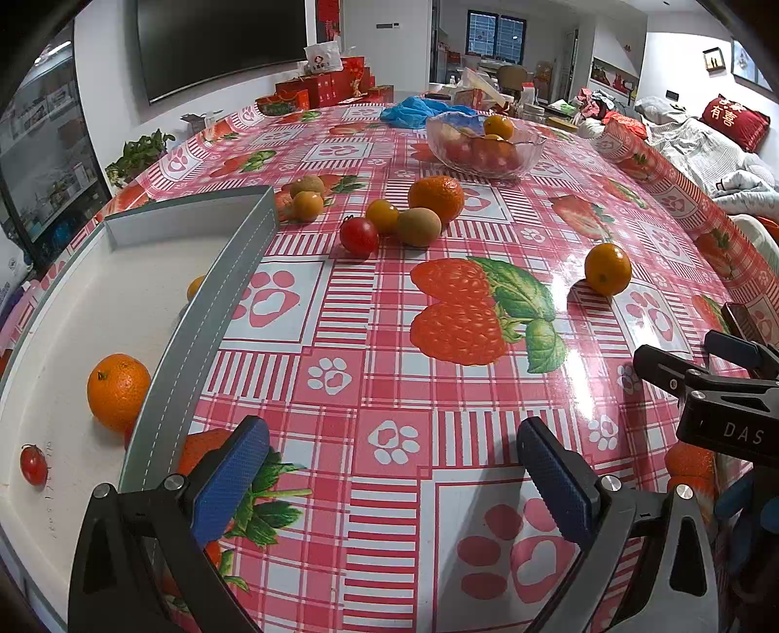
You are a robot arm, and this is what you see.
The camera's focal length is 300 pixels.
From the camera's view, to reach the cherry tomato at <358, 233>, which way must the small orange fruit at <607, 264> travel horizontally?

left

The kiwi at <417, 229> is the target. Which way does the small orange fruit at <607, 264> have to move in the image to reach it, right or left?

left

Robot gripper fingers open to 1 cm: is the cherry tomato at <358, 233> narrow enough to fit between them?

nope

